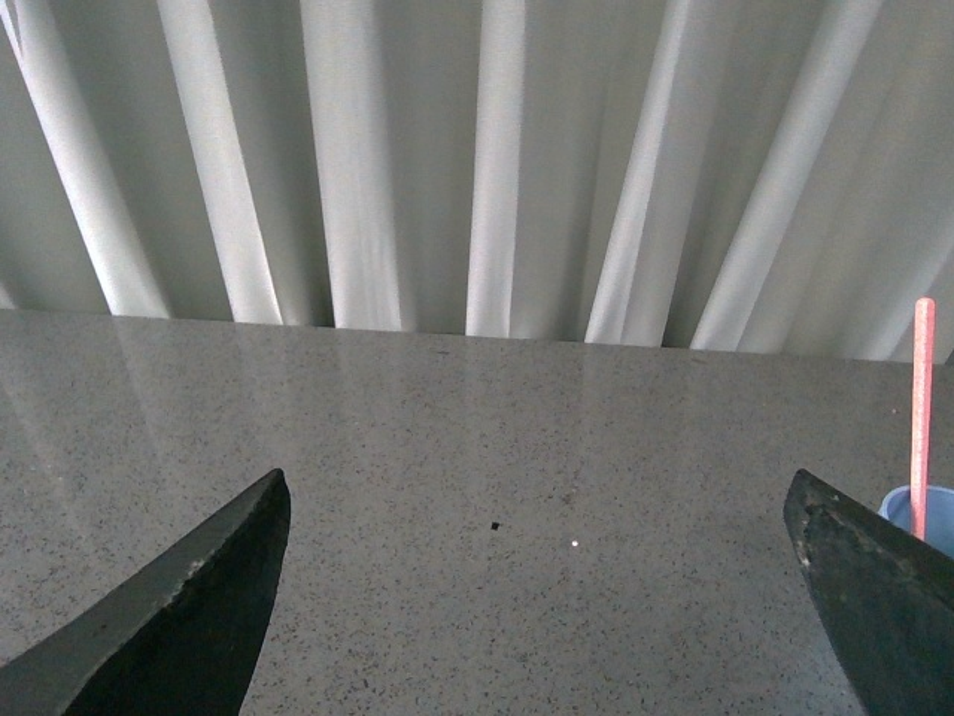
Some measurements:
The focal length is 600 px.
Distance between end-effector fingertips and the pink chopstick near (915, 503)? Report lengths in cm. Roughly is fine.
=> 31
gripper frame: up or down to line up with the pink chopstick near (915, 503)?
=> down
